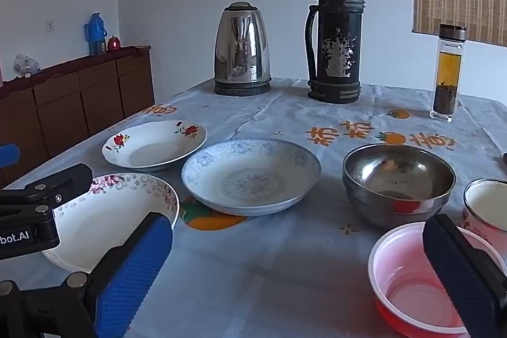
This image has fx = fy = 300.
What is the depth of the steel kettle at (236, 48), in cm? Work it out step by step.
Actual size ≈ 14.6 cm
Opposite edges: (215, 48), (268, 48)
Apparent size = 268 - 215 = 53 px
Distance = focal length · actual size / apparent size = 300 · 14.6 / 53 = 82.6 cm
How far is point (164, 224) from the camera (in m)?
0.102
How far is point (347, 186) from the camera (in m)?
0.312
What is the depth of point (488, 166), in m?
0.433
